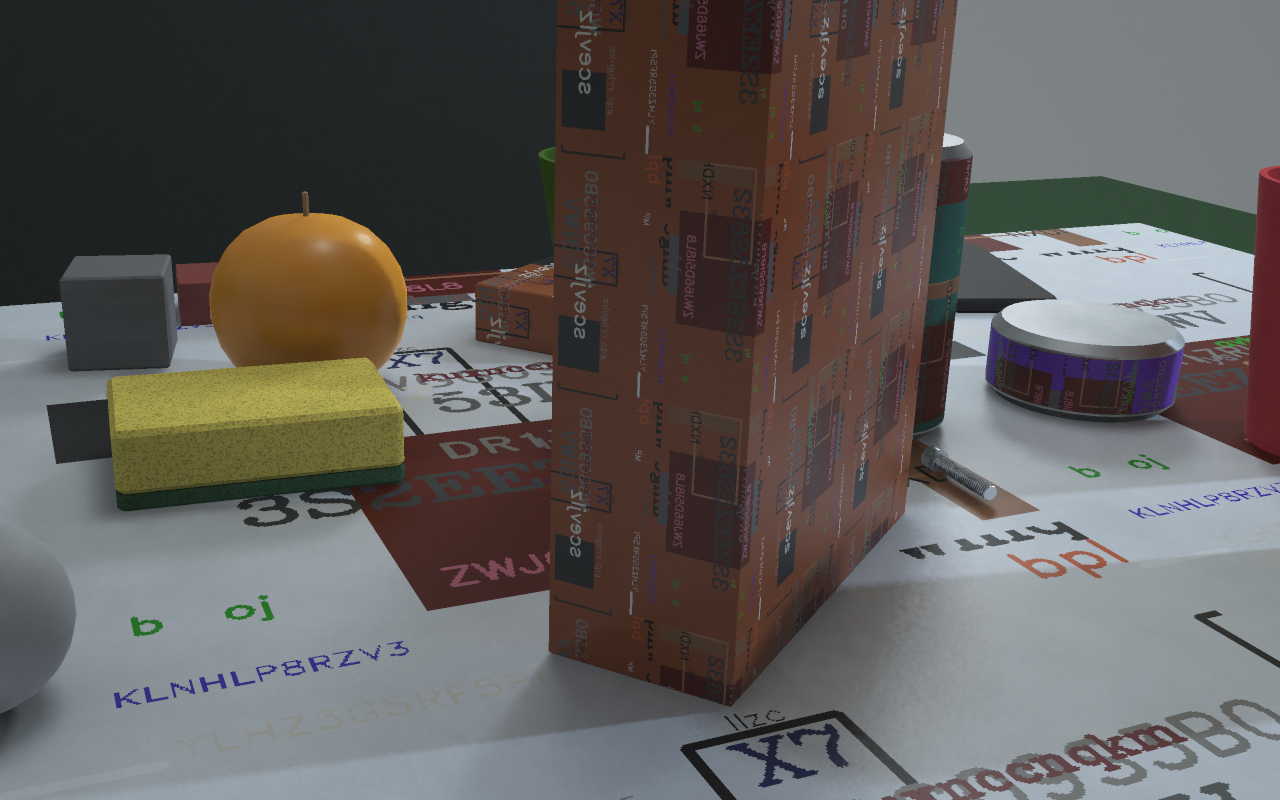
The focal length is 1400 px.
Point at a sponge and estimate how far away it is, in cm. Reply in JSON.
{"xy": [252, 432], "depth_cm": 49.6}
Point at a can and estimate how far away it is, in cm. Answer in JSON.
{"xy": [1084, 360], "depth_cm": 60.2}
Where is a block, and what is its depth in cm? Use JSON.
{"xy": [119, 312], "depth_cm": 62.7}
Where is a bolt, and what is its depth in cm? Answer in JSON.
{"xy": [956, 472], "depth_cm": 53.5}
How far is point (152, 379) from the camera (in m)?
0.534
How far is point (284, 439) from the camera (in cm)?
50.1
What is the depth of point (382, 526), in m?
0.485
